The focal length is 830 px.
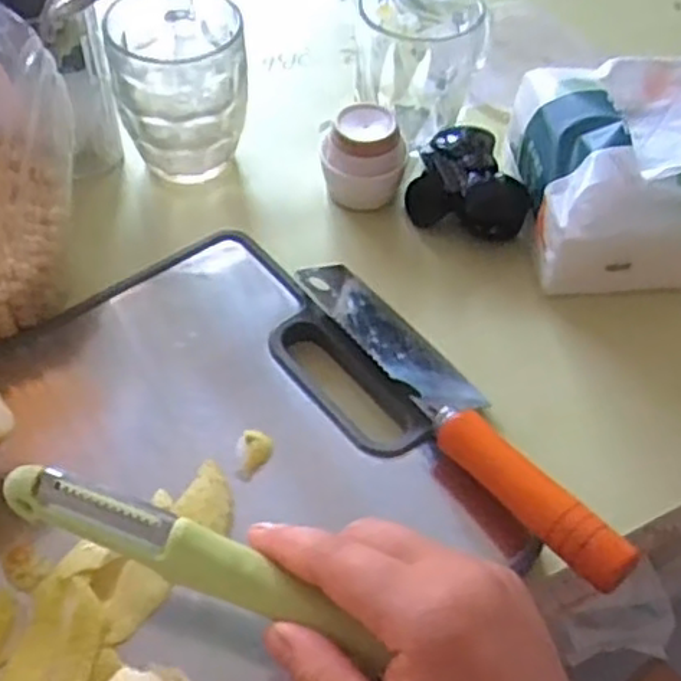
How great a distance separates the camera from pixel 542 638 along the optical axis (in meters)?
0.291

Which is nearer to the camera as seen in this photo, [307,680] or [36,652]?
[307,680]

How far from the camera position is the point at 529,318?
45.5cm

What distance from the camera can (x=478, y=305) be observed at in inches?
18.03

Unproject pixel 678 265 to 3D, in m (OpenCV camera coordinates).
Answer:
(0.189, -0.042, 0.461)

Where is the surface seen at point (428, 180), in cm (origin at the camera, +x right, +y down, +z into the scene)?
(5.2, -9.5, 49.6)

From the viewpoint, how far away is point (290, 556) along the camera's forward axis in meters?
0.298

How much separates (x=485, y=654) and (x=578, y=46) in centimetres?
48.6

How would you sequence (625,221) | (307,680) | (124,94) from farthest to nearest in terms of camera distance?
(124,94) → (625,221) → (307,680)

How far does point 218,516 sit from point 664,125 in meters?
0.322

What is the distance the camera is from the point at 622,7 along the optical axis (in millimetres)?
676

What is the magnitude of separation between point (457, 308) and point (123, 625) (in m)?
0.235

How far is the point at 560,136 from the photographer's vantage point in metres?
0.451

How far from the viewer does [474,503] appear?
14.85 inches

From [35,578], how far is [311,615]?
0.407ft

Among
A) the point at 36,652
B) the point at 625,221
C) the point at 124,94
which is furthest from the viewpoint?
the point at 124,94

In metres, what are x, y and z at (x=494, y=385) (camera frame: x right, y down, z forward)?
(0.080, 0.023, 0.428)

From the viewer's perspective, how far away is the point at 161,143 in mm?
489

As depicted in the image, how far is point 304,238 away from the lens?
49.3 centimetres

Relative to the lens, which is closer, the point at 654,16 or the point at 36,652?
the point at 36,652

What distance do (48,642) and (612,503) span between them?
0.255 meters

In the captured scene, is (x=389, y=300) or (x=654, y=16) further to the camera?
(x=654, y=16)

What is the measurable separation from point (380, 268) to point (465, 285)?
5.0 centimetres
